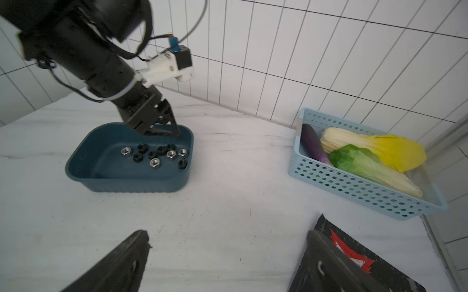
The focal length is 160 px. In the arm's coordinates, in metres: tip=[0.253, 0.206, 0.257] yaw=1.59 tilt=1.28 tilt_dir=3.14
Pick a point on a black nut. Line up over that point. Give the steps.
Black nut: pixel (142, 148)
Spot straight below the gripper: below the image
Offset right in the image ≈ -0.221 m
Offset up in the image ≈ 0.287 m
Image right, in the arm's axes = (cos(yaw), sin(yaw)) = (cos(1.59), sin(1.59)) = (-0.019, 1.000)
Image up, in the arm's axes = (-sin(yaw), cos(yaw)) = (-1.000, -0.019)
Move = offset right · image right + offset up · image up = -0.221 · (-0.019, 1.000) + 0.287 · (-1.000, -0.019) = (-0.283, -0.226) m
Target = tip + move = (0.253, 0.206) + (-0.283, -0.226) = (-0.030, -0.020) m
Length of the move = √((-0.283)² + (-0.226)²) = 0.362 m
Already lined up (within 0.02 m)? 0.362 ≥ 0.02, so no
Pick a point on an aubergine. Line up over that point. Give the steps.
Aubergine: pixel (311, 143)
Spot straight below the gripper: below the image
Offset right in the image ≈ 0.246 m
Offset up in the image ≈ 0.304 m
Image right, in the arm's axes = (cos(yaw), sin(yaw)) = (cos(1.59), sin(1.59)) = (-0.019, 1.000)
Image up, in the arm's axes = (-sin(yaw), cos(yaw)) = (-1.000, -0.019)
Move = offset right · image right + offset up · image up = 0.246 · (-0.019, 1.000) + 0.304 · (-1.000, -0.019) = (-0.309, 0.240) m
Target = tip + move = (0.253, 0.206) + (-0.309, 0.240) = (-0.056, 0.446) m
Length of the move = √((-0.309)² + 0.240²) = 0.391 m
Already lined up (within 0.02 m)? 0.391 ≥ 0.02, so no
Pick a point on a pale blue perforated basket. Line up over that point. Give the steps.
Pale blue perforated basket: pixel (398, 205)
Spot straight below the gripper: below the image
Offset right in the image ≈ 0.378 m
Offset up in the image ≈ 0.141 m
Image right, in the arm's axes = (cos(yaw), sin(yaw)) = (cos(1.59), sin(1.59)) = (-0.019, 1.000)
Image up, in the arm's axes = (-sin(yaw), cos(yaw)) = (-1.000, -0.019)
Move = offset right · image right + offset up · image up = 0.378 · (-0.019, 1.000) + 0.141 · (-1.000, -0.019) = (-0.148, 0.375) m
Target = tip + move = (0.253, 0.206) + (-0.148, 0.375) = (0.105, 0.581) m
Length of the move = √((-0.148)² + 0.375²) = 0.403 m
Already lined up (within 0.02 m)? 0.403 ≥ 0.02, so no
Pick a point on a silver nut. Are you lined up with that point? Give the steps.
Silver nut: pixel (171, 154)
Spot straight below the gripper: below the image
Offset right in the image ≈ -0.138 m
Offset up in the image ≈ 0.274 m
Image right, in the arm's axes = (cos(yaw), sin(yaw)) = (cos(1.59), sin(1.59)) = (-0.019, 1.000)
Image up, in the arm's axes = (-sin(yaw), cos(yaw)) = (-1.000, -0.019)
Move = offset right · image right + offset up · image up = -0.138 · (-0.019, 1.000) + 0.274 · (-1.000, -0.019) = (-0.271, -0.143) m
Target = tip + move = (0.253, 0.206) + (-0.271, -0.143) = (-0.018, 0.063) m
Length of the move = √((-0.271)² + (-0.143)²) = 0.306 m
Lined up (within 0.02 m)? 0.306 ≥ 0.02, so no
